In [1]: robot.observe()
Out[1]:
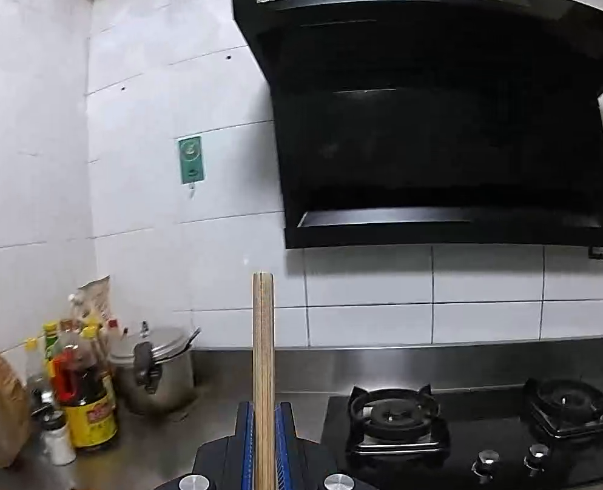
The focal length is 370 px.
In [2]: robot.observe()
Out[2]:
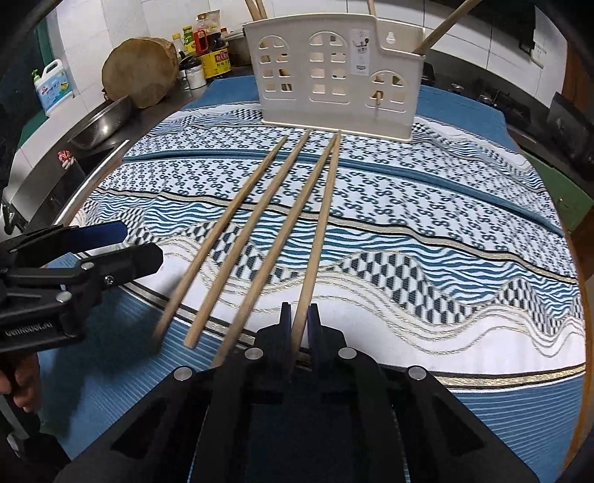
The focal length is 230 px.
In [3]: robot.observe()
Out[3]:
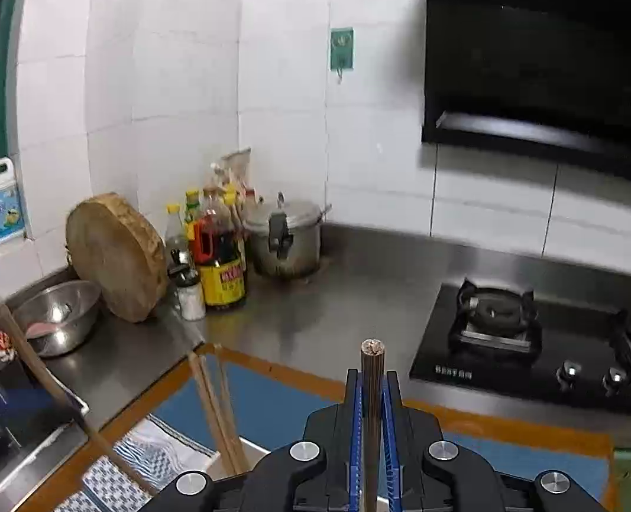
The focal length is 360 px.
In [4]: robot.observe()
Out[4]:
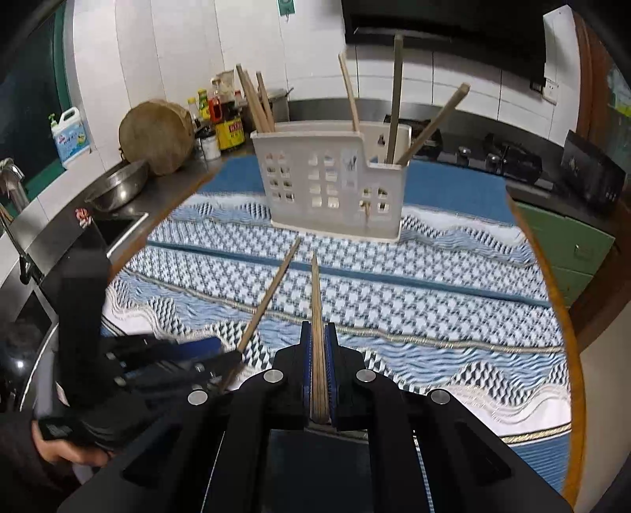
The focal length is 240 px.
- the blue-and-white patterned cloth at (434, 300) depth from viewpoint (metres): 0.240
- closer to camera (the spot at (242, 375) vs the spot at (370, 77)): spot at (242, 375)
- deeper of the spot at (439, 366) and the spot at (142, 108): spot at (142, 108)
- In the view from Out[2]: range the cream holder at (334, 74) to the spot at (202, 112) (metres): 0.274
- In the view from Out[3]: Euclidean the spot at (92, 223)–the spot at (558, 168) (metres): 1.155
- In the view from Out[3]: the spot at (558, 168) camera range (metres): 0.764
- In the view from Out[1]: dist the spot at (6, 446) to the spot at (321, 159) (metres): 0.918
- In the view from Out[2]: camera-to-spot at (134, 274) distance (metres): 0.099
